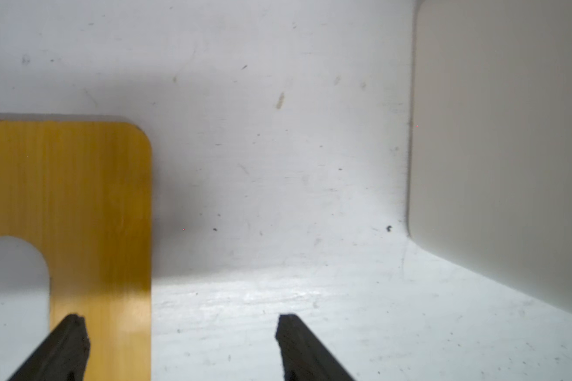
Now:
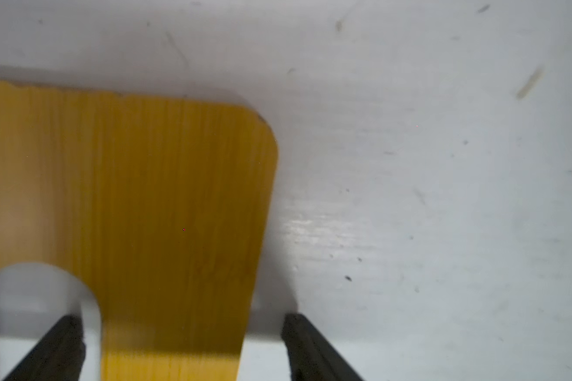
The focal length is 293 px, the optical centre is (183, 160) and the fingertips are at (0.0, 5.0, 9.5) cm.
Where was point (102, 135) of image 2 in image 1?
[48, 146]
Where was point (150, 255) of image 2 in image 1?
[81, 222]
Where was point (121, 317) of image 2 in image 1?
[62, 269]
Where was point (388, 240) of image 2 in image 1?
[233, 199]
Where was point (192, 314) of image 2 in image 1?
[113, 264]
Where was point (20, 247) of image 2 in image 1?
out of view
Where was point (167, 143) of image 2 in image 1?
[87, 147]
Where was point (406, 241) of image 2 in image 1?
[244, 199]
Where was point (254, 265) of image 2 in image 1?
[149, 222]
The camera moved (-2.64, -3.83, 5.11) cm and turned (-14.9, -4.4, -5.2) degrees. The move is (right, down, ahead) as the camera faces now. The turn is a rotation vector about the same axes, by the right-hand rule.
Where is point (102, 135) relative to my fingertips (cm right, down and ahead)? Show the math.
Same point in image 1: (48, 146)
Lens distortion: small
Corrected for the turn = (48, 146) rotated by (14.9, 4.4, 5.2) degrees = (74, 57)
Shift in y = 57 - 135 = -78 px
Pixels from centre = 57 - 160 = -103 px
Depth = (focal length * move down - pixels from centre * move ahead) / shift = (293 * (-3.83) - (-103) * 5.11) / (-78) = (-1122.19 - (-526.33)) / (-78) = -595.86 / (-78) = 7.6 cm
Right of the camera = (x - centre x) * depth / focal length = (102 - 183) * 7.6 / 293 = -2.1 cm
Down from the camera = (y - centre y) * depth / focal length = (135 - 160) * 7.6 / 293 = -0.6 cm
From the fingertips = (right, down, depth) - fingertips = (-2.1, -0.6, 7.6) - (0.0, 5.0, 9.5) = (-2.1, -5.6, -1.9) cm
If I closed now, would that point be between the fingertips? no
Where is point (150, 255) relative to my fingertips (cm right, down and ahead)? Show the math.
Same point in image 1: (81, 222)
Lens distortion: small
Corrected for the turn = (81, 222) rotated by (14.9, 4.4, 5.2) degrees = (106, 136)
Shift in y = 136 - 255 = -119 px
Pixels from centre = 136 - 160 = -24 px
Depth = (focal length * move down - pixels from centre * move ahead) / shift = (293 * (-3.83) - (-24) * 5.11) / (-119) = (-1122.19 - (-122.64)) / (-119) = -999.55 / (-119) = 8.4 cm
Right of the camera ~ -0.9 cm
Down from the camera ~ 2.5 cm
From the fingertips = (right, down, depth) - fingertips = (-0.9, 2.5, 8.4) - (0.0, 5.0, 9.5) = (-0.9, -2.5, -1.1) cm
If I closed now, would that point be between the fingertips? no
